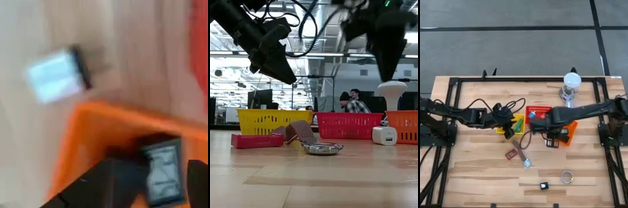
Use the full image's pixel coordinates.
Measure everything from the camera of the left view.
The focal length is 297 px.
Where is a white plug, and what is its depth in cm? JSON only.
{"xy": [58, 71], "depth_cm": 17.9}
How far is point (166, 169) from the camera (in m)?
0.228
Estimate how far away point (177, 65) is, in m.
0.217
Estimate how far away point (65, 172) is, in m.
0.191
